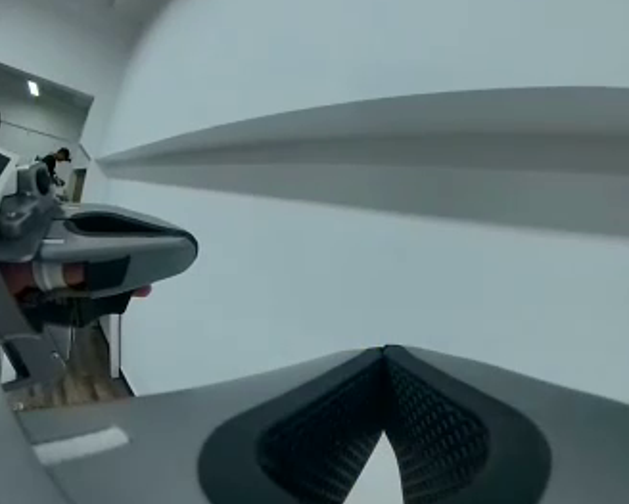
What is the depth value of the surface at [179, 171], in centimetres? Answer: ~134.0 cm
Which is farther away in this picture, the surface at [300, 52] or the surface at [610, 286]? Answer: the surface at [300, 52]
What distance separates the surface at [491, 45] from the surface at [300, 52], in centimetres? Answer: ~40.7 cm
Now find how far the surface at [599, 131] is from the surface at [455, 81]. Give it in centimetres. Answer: ~25.0 cm
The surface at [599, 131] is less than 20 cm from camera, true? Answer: no
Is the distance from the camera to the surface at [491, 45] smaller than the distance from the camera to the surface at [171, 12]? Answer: yes
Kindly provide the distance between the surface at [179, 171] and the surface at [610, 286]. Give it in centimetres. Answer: ~156.5 cm
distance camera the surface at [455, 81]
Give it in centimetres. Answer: ~30.7 cm
